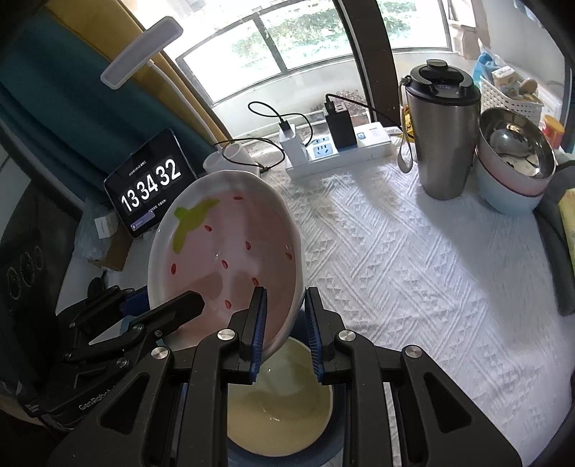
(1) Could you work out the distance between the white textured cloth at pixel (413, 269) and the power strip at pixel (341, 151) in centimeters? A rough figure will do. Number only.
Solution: 21
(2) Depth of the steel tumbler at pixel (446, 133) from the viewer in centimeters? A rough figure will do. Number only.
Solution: 16
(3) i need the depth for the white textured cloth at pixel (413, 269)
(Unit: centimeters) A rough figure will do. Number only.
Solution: 22
